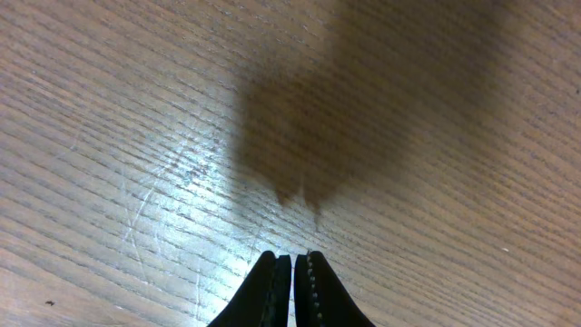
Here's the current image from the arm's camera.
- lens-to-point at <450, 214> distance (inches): 5
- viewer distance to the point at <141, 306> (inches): 5
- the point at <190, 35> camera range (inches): 4
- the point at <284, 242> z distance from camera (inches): 5
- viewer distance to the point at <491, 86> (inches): 4
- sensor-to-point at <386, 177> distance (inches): 5
